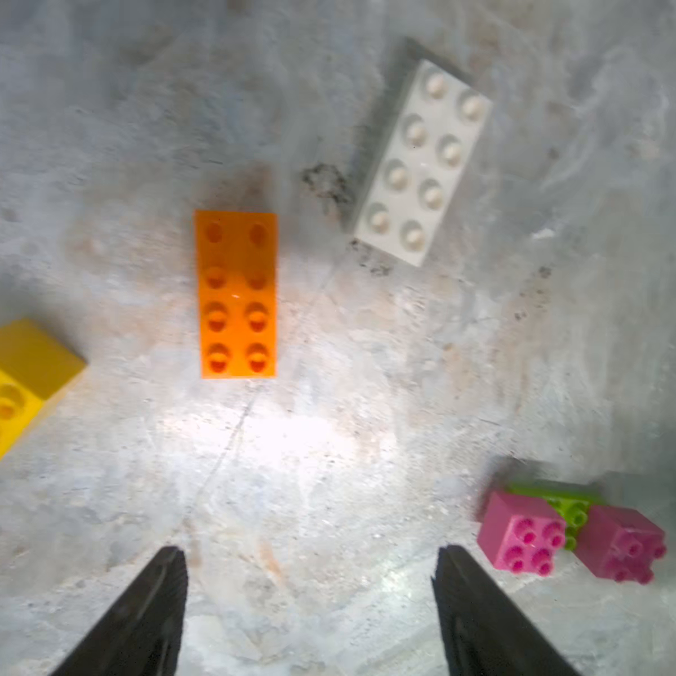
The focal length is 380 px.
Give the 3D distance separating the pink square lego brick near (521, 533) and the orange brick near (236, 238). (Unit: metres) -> They're about 0.194 meters apart.
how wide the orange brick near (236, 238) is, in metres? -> Close to 0.030 meters.
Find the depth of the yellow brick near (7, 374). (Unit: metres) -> Roughly 0.132 meters.
